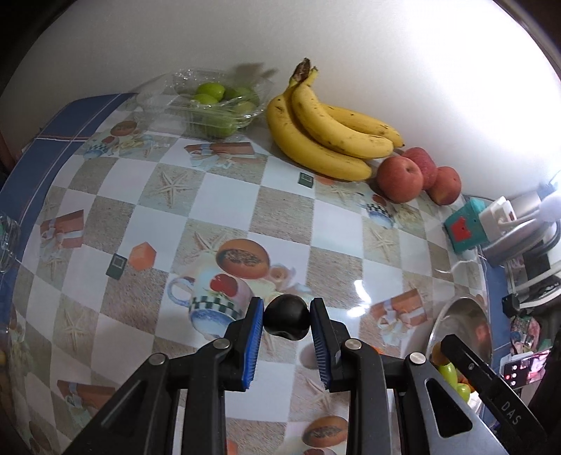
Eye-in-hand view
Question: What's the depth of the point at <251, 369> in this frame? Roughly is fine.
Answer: 7 centimetres

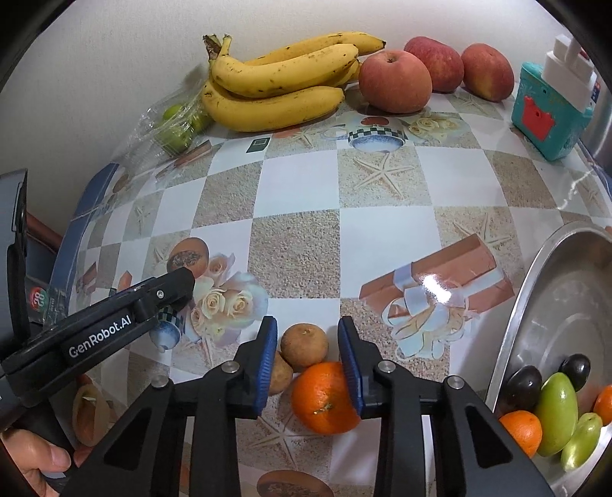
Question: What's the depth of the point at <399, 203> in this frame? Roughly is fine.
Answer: 15 centimetres

